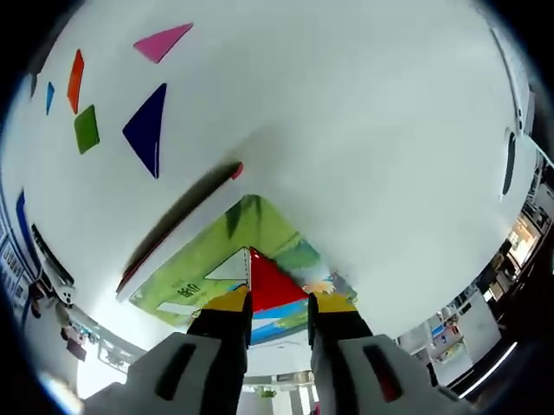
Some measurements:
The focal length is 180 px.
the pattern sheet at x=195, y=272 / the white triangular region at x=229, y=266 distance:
0.027 m.
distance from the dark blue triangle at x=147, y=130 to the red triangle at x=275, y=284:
0.129 m.
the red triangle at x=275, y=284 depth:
0.119 m.
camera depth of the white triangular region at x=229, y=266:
0.110 m.
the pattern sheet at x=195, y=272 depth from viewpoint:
0.110 m.
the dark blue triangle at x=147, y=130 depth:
0.079 m.
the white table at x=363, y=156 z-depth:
0.100 m.
